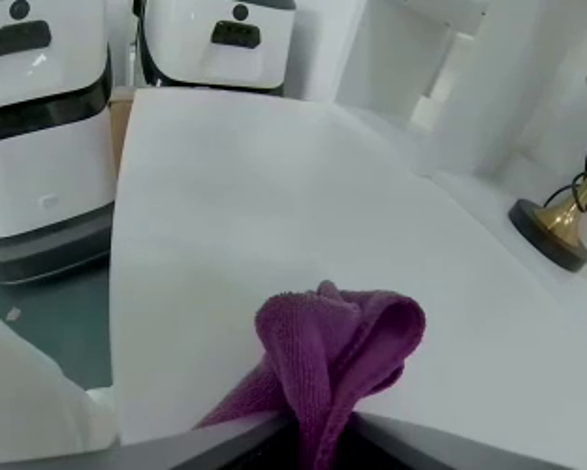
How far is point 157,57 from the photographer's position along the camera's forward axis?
0.849m

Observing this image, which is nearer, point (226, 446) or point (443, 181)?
point (226, 446)

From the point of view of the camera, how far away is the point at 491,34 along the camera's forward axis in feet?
0.847

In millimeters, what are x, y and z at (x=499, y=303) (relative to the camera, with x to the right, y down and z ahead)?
(179, 56, 205)

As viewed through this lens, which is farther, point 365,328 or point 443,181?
point 443,181

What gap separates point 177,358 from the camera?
131mm

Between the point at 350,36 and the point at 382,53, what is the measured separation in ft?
0.248

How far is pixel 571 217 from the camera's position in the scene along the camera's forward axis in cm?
26.9

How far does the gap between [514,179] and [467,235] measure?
0.892 feet

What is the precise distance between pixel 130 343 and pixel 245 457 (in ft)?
0.321

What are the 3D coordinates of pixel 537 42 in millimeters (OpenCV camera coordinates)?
(323, -283, 278)

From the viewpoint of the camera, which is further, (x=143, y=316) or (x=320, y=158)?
(x=320, y=158)

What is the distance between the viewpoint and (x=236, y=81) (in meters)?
0.964

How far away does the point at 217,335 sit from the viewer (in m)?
0.146

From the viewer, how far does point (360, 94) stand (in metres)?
0.557

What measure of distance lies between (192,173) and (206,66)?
0.825 metres

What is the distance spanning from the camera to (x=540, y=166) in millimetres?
388

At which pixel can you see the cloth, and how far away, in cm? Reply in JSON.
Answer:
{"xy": [330, 348], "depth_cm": 9.6}
